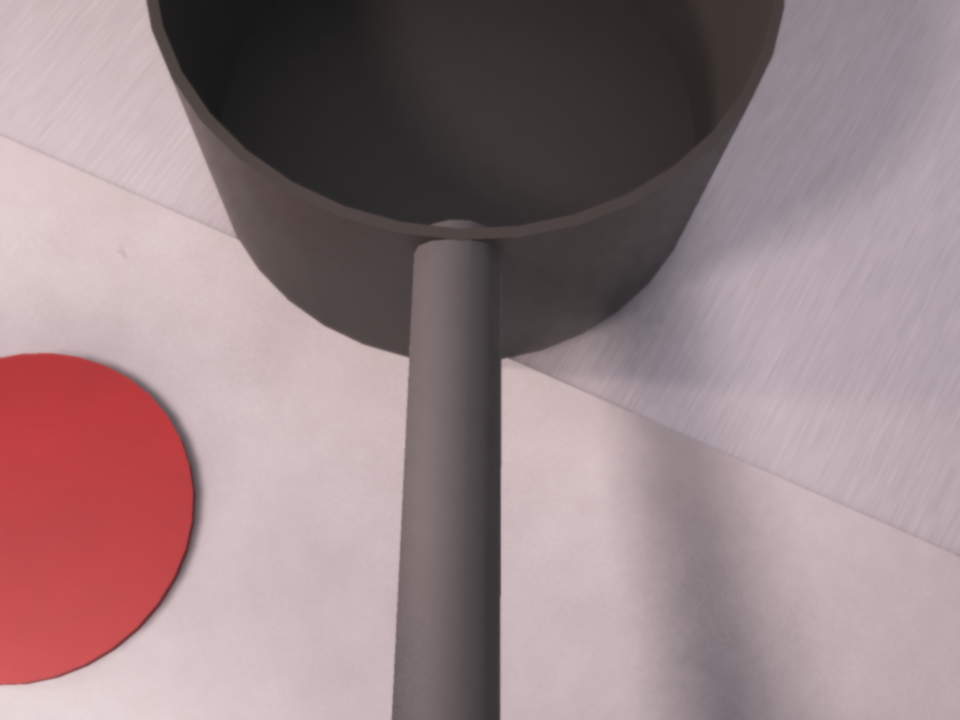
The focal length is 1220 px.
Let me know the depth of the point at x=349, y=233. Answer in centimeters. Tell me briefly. About 30.3 cm from the camera.
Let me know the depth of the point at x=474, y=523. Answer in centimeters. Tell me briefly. About 25.8 cm from the camera.
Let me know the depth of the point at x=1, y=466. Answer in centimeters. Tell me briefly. About 36.3 cm from the camera.
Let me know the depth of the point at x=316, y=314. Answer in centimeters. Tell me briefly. About 38.0 cm from the camera.
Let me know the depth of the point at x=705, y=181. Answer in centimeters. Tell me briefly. About 34.2 cm from the camera.
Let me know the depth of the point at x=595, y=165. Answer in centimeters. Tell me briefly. About 40.5 cm from the camera.
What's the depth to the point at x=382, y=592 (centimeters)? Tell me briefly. Around 35.9 cm.
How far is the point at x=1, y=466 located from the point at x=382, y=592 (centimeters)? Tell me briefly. Close to 12.0 cm.
